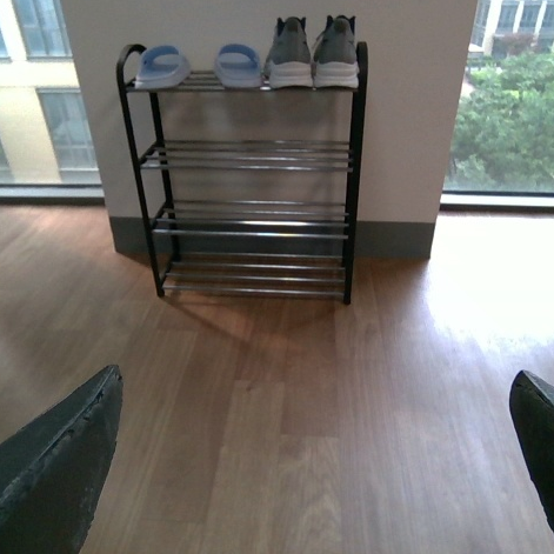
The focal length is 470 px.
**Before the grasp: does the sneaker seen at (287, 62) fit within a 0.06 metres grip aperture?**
no

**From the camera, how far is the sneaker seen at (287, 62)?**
roughly 0.92 metres

